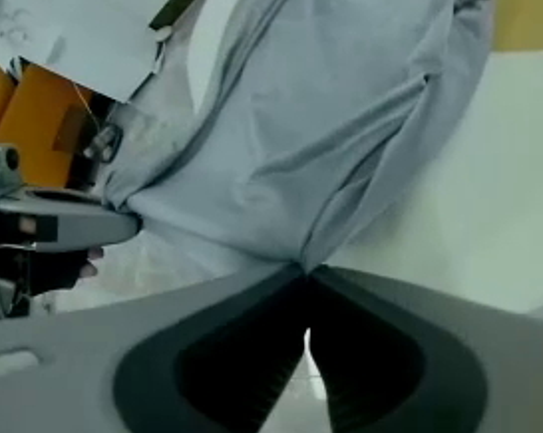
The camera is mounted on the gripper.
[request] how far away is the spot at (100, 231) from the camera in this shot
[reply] 208 mm
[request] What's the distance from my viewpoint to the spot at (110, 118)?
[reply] 1574 mm
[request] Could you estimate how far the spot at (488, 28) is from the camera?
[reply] 132 mm
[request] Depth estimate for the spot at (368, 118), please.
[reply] 172 mm
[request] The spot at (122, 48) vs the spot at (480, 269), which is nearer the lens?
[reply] the spot at (480, 269)
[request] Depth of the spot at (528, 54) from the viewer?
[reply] 127 mm
